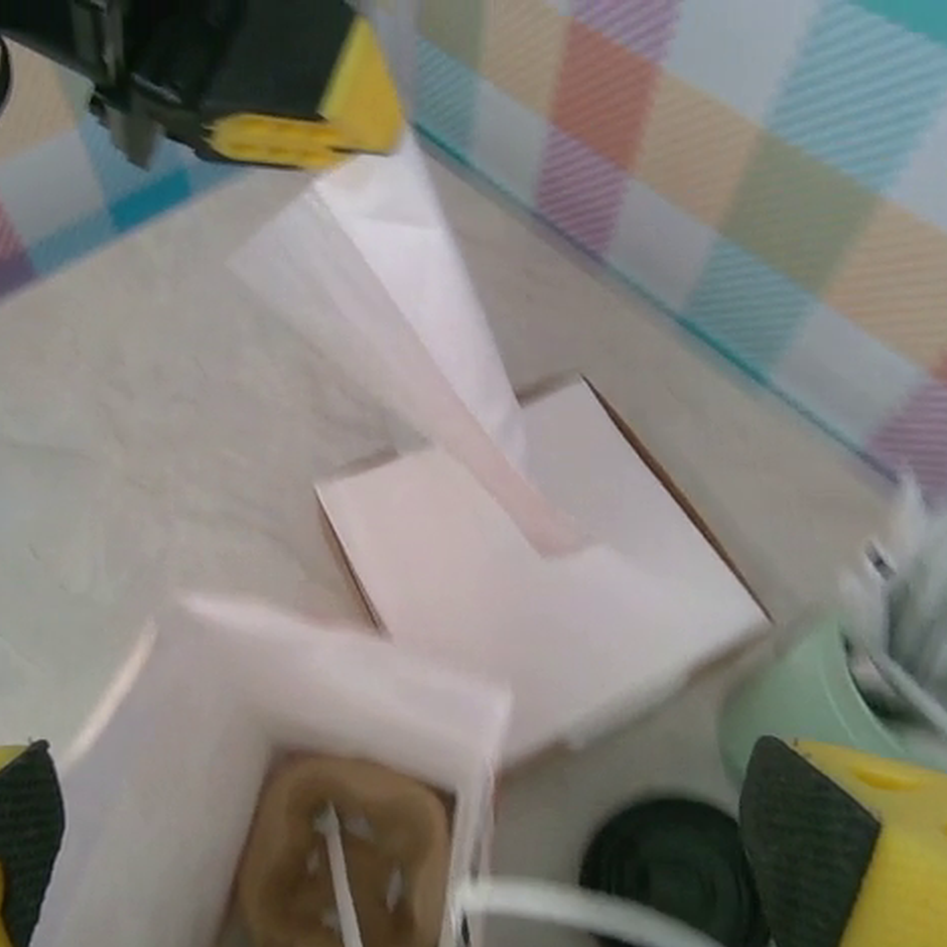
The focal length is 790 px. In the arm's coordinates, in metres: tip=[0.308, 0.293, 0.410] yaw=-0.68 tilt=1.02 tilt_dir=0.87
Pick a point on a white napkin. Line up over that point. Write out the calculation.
White napkin: pixel (397, 262)
Where the gripper would land: (375, 937)
Offset right in the image ≈ 0.004 m
Offset up in the image ≈ 0.208 m
Image right, in the arm's axes = (cos(yaw), sin(yaw)) = (cos(-0.68), sin(-0.68)) = (0.778, -0.629)
Image up, in the arm's axes = (-sin(yaw), cos(yaw)) = (0.629, 0.778)
Move = offset right × image right + offset up × image up = 0.004 × (0.778, -0.629) + 0.208 × (0.629, 0.778) = (0.134, 0.159) m
Target = tip + move = (0.308, 0.293) + (0.134, 0.159) = (0.442, 0.452) m
Length of the move = √(0.134² + 0.159²) = 0.208 m
Lined up before moving (within 0.02 m)? 0.208 ≥ 0.02, so no
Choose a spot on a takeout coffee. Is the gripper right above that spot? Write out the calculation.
Takeout coffee: pixel (675, 863)
Where the gripper would land: (375, 937)
Offset right in the image ≈ 0.155 m
Offset up in the image ≈ 0.031 m
Image right, in the arm's axes = (cos(yaw), sin(yaw)) = (cos(-0.68), sin(-0.68)) = (0.778, -0.629)
Image up, in the arm's axes = (-sin(yaw), cos(yaw)) = (0.629, 0.778)
Move = offset right × image right + offset up × image up = 0.155 × (0.778, -0.629) + 0.031 × (0.629, 0.778) = (0.140, -0.073) m
Target = tip + move = (0.308, 0.293) + (0.140, -0.073) = (0.448, 0.220) m
Length of the move = √(0.140² + (-0.073)²) = 0.158 m
Lined up (within 0.02 m)? 0.158 ≥ 0.02, so no
